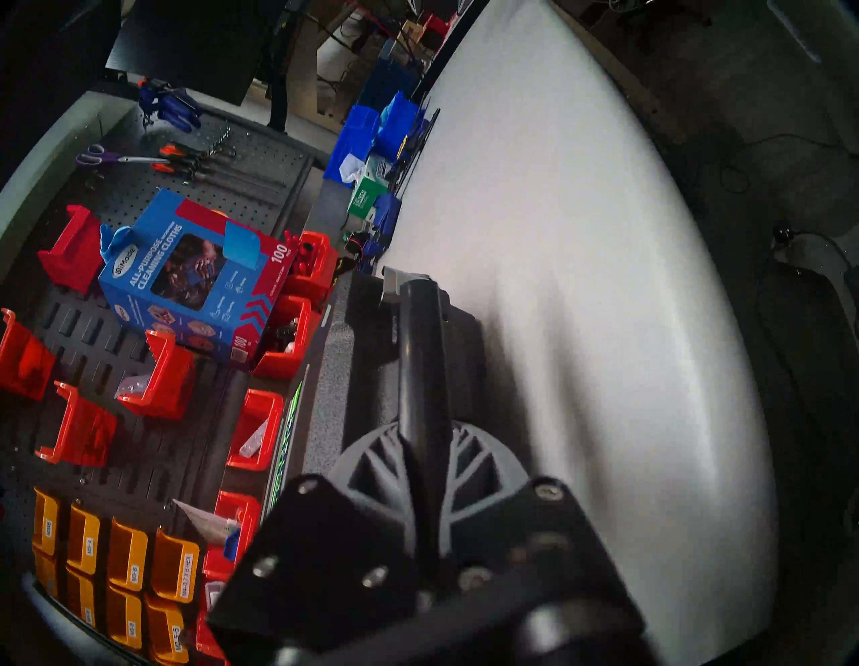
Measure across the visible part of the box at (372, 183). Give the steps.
Real span ≈ 15.4 cm
Opposite edges: (356, 215), (385, 159)
Apparent span = √((385 - 356)² + (215 - 159)²) = 63 px
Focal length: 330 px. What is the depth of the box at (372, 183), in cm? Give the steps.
Distance = focal length · real span / apparent span = 330 · 15.4 / 63 = 80.7 cm
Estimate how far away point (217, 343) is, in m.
0.47
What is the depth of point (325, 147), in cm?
107.9
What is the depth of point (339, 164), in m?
0.80
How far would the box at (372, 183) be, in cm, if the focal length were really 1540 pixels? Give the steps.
Distance = focal length · real span / apparent span = 1540 · 15.4 / 63 = 376.4 cm
